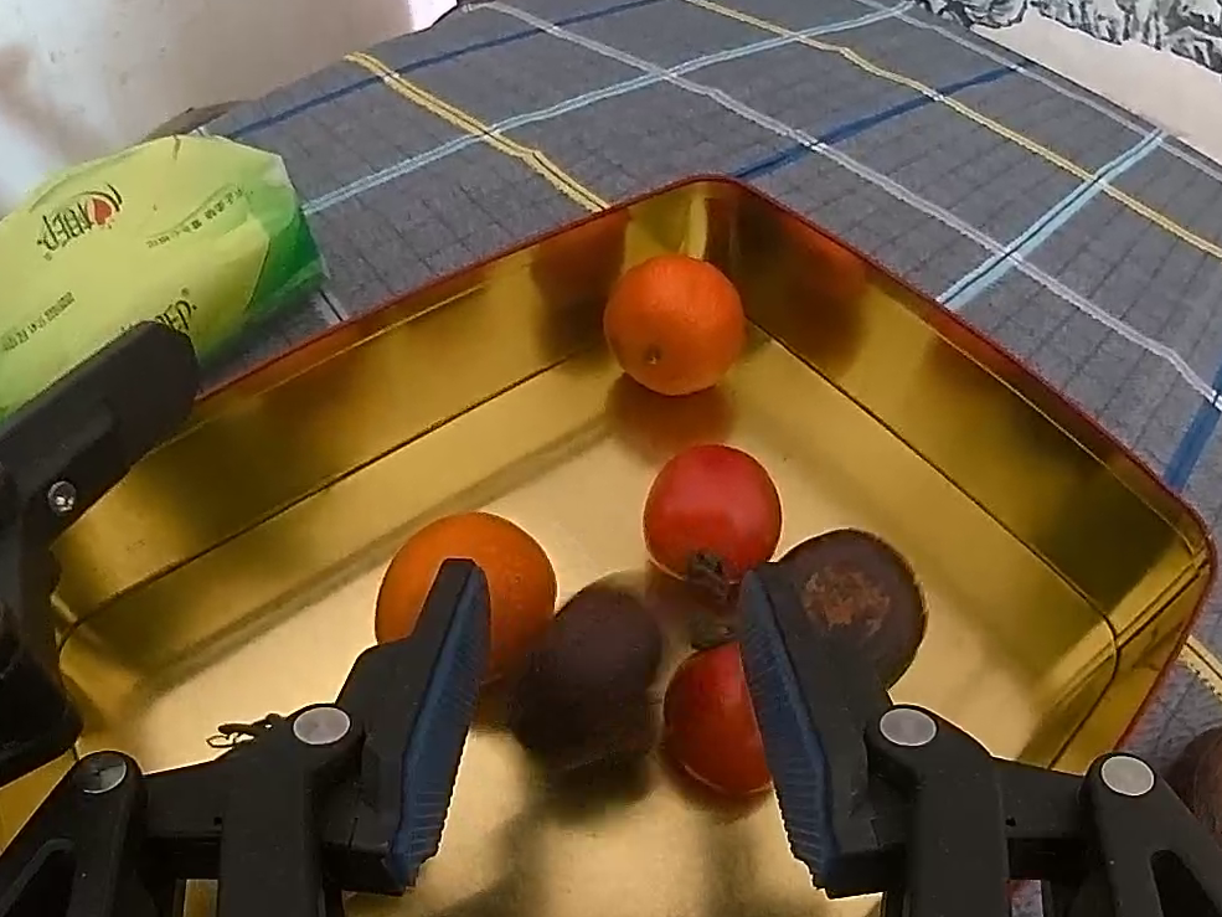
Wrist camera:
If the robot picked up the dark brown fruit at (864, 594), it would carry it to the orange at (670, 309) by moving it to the left in the frame.
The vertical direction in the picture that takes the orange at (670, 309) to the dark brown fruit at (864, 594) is down.
